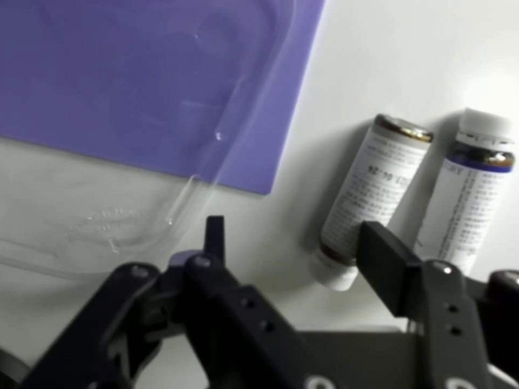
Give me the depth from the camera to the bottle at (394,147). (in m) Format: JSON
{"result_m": 0.156}

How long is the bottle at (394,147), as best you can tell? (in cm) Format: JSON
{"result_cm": 7.8}

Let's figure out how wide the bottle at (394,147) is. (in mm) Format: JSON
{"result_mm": 23}

